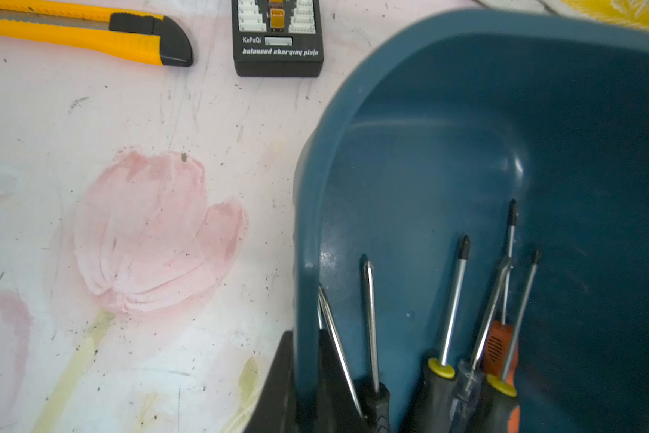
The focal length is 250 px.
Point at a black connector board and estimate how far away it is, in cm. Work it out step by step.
Position in the image: (276, 11)
Opposite edges: (233, 30), (321, 30)
Apparent size = 321 - 233 = 88 px
Actual size ≈ 6.6 cm
Distance from the camera = focal length * actual size / apparent size = 250 * 6.6 / 88 = 18.8 cm
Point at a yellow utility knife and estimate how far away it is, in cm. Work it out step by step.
Position in the image: (143, 37)
Opposite edges: (69, 45), (76, 4)
Apparent size = sqrt((76 - 69)^2 + (45 - 4)^2) = 42 px
Actual size ≈ 2.9 cm
Distance from the camera = focal length * actual size / apparent size = 250 * 2.9 / 42 = 17.3 cm
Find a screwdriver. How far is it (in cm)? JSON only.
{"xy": [438, 377], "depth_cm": 15.3}
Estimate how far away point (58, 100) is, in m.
0.180
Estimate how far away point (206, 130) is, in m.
0.189
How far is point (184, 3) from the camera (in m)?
0.202
